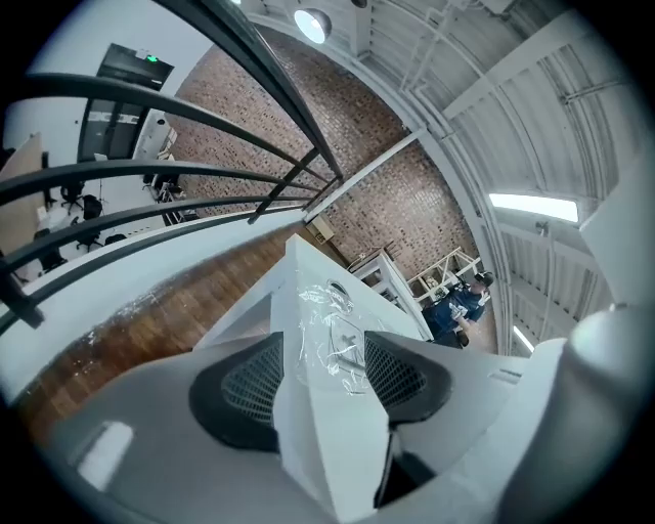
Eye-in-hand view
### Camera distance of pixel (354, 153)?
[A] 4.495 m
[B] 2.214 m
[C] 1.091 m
[B]

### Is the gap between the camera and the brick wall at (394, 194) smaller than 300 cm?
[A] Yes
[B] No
[A]

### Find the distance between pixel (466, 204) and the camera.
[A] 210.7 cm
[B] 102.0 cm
[A]

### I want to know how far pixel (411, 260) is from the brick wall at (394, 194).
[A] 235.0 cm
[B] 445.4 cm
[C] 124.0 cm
[C]

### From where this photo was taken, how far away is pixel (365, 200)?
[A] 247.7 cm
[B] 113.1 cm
[A]

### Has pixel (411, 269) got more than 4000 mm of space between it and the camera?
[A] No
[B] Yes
[A]

